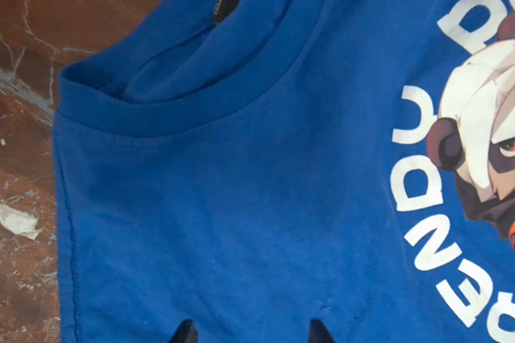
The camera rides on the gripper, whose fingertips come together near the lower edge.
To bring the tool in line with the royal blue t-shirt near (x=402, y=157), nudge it right.
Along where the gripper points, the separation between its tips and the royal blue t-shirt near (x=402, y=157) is 0.082 metres.
